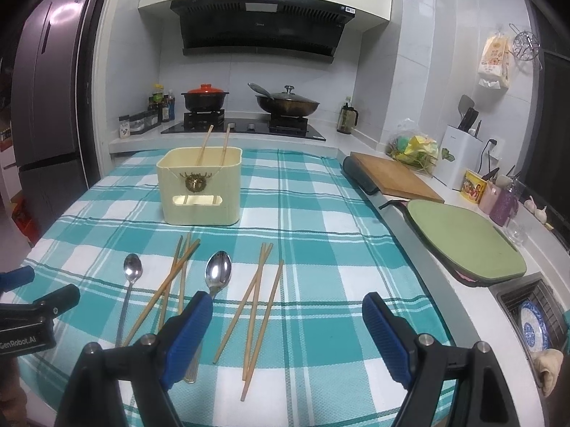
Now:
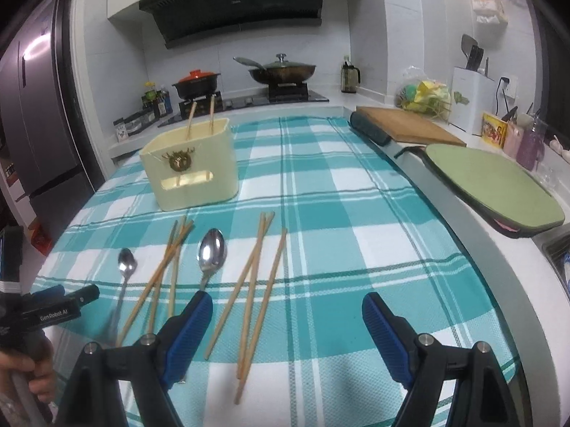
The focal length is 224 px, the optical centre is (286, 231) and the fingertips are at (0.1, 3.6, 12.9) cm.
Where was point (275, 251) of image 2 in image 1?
[273, 278]
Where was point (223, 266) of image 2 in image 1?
[228, 285]
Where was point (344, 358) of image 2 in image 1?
[329, 368]
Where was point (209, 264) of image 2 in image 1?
[216, 281]
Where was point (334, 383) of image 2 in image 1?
[321, 387]
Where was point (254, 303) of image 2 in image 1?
[256, 320]
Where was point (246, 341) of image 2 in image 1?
[249, 350]
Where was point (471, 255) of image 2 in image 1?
[433, 297]
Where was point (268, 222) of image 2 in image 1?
[268, 251]
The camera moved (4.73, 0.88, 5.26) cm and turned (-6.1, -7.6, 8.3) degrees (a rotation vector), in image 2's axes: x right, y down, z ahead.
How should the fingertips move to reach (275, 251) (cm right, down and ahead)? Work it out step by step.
Match in image 1: (273, 278)
Lens distortion: small
With the camera's turn undone = (273, 278) rotated by (6.1, 7.6, -8.3) degrees = (308, 253)
Parallax in x = 308 - 275 = 33 px
Pixels from centre = 308 - 286 = 22 px
Depth = (focal length * move right - pixels from centre * move ahead) / parallax = (224 * 4.73 - 22 * 5.26) / 33 = (1059.52 - 115.72) / 33 = 943.8 / 33 = 28.6 cm
Right of the camera = (x - centre x) * depth / focal length = (275 - 286) * 28.6 / 224 = -1.4 cm
Down from the camera = (y - centre y) * depth / focal length = (251 - 231) * 28.6 / 224 = 2.6 cm
Offset = (right, down, depth) - fingertips = (-1.4, 2.6, 28.6) - (0.1, 3.6, 12.9) = (-1.5, -1.0, 15.7) cm
Would closing now pinch that exact spot? no
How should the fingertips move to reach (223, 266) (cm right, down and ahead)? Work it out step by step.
Match in image 1: (228, 285)
Lens distortion: small
With the camera's turn undone = (228, 285) rotated by (6.1, 7.6, -8.3) degrees = (266, 265)
Parallax in x = 266 - 223 = 43 px
Pixels from centre = 266 - 286 = -20 px
Depth = (focal length * move right - pixels from centre * move ahead) / parallax = (224 * 4.73 - (-20) * 5.26) / 43 = (1059.52 - (-105.2)) / 43 = 1164.72 / 43 = 27.1 cm
Right of the camera ~ -7.9 cm
Down from the camera ~ 4.3 cm
Offset = (right, down, depth) - fingertips = (-7.9, 4.3, 27.1) - (0.1, 3.6, 12.9) = (-8.0, 0.7, 14.2) cm
Would closing now pinch that exact spot? no
